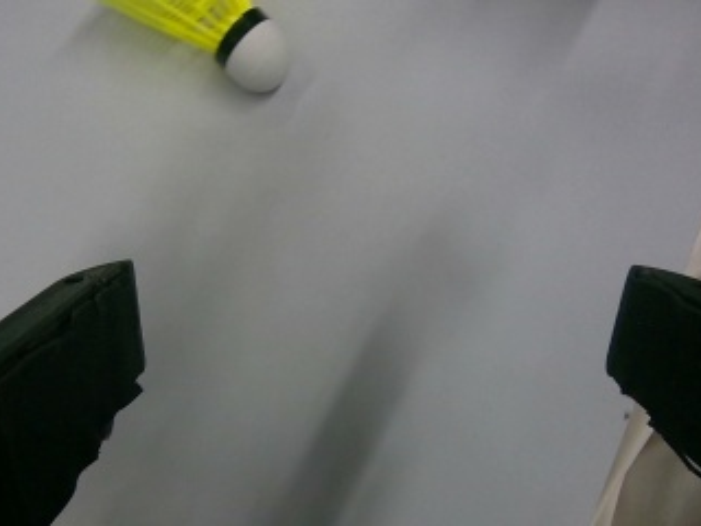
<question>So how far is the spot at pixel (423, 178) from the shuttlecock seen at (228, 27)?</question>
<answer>9.4 cm</answer>
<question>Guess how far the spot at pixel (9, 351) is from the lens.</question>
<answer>5.9 cm</answer>
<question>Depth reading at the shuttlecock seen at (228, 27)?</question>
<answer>17.4 cm</answer>
